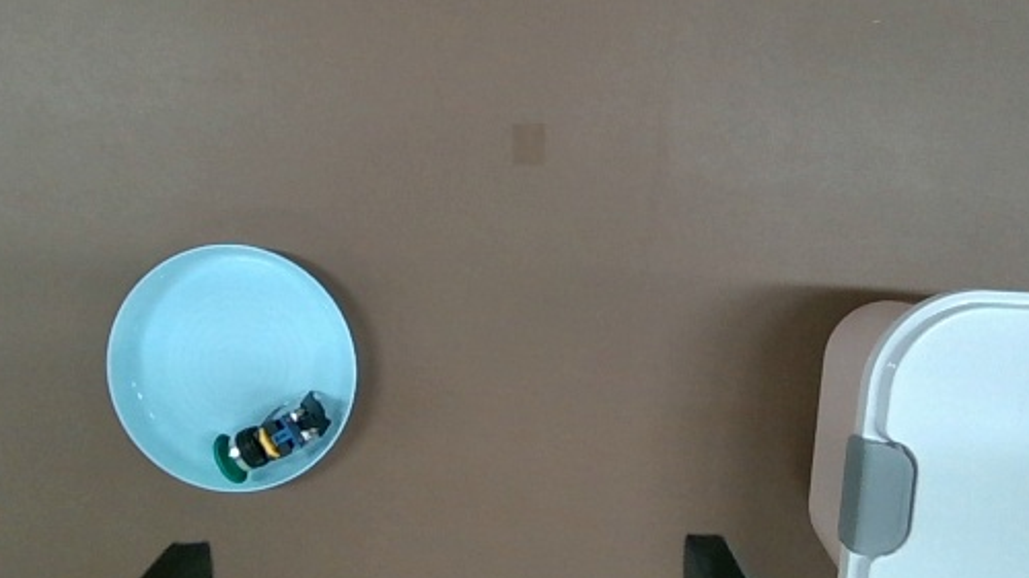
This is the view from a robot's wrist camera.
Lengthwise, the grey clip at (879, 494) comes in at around seven centimetres.
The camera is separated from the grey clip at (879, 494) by forty-four centimetres.
